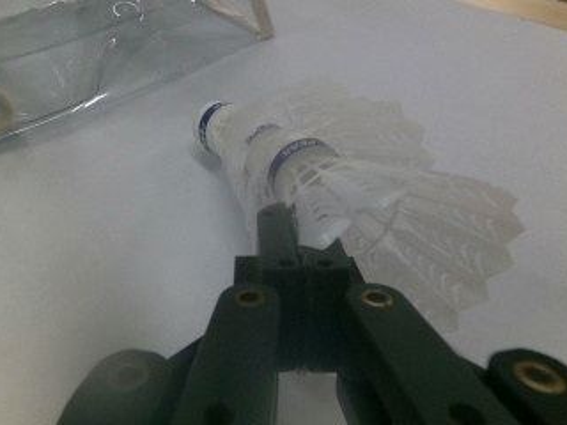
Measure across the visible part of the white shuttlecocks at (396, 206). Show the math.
Actual span ≈ 14.2 cm
Edges: (201, 109), (509, 262)
Span in the image = √((509 - 201)² + (262 - 109)²) = 344 px
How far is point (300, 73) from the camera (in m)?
0.245
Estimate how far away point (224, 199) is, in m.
0.178
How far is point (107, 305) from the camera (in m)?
0.146
